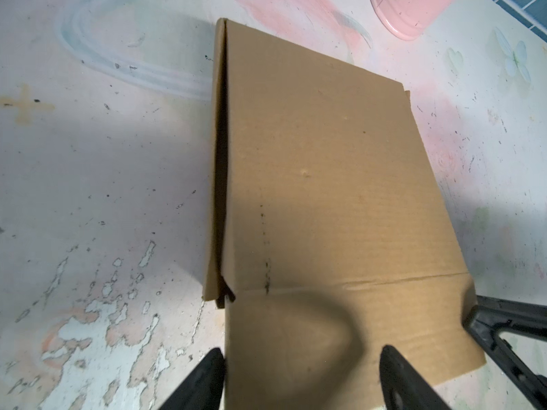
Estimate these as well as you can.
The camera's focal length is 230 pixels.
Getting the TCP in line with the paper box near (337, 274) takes 19 millimeters right and 19 millimeters up.
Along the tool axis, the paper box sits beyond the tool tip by 26 millimeters.
